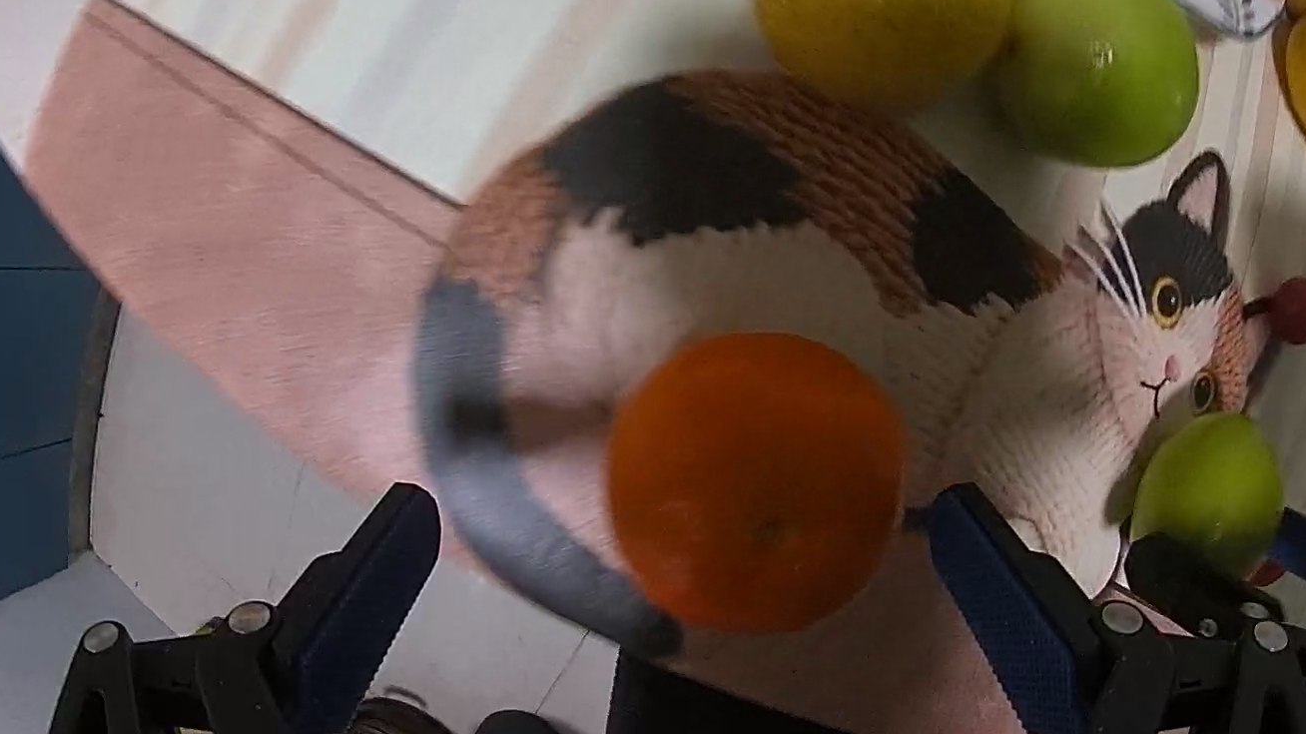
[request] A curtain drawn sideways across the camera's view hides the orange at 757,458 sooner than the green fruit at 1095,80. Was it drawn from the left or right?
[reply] left
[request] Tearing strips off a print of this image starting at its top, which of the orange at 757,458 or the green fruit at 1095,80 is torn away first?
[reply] the green fruit
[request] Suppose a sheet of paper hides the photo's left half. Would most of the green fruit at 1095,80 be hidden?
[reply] no
